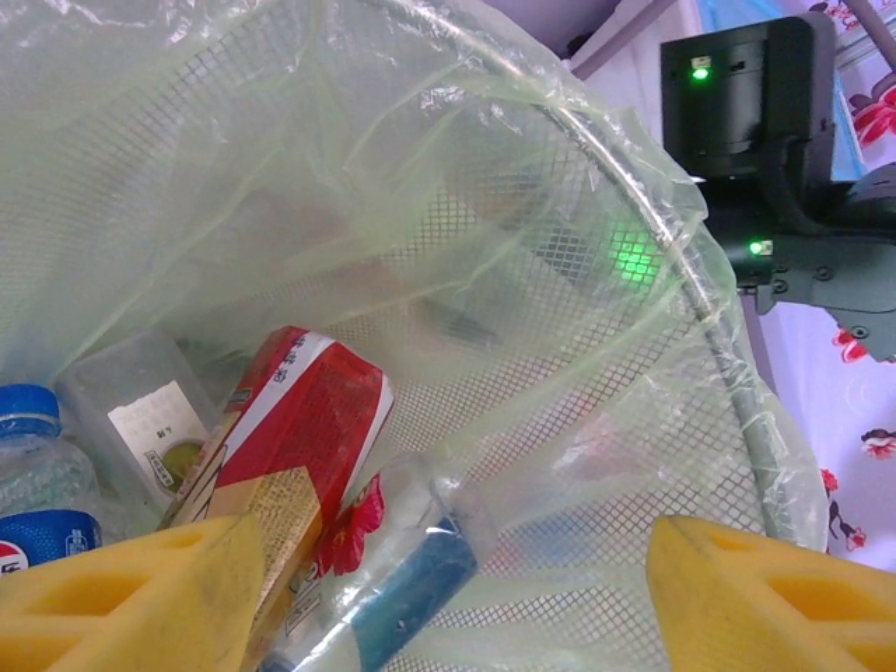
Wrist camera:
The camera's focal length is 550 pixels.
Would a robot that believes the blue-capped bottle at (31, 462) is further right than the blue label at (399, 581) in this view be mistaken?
Yes
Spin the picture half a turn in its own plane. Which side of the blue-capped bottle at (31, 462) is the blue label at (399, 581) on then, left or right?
Left
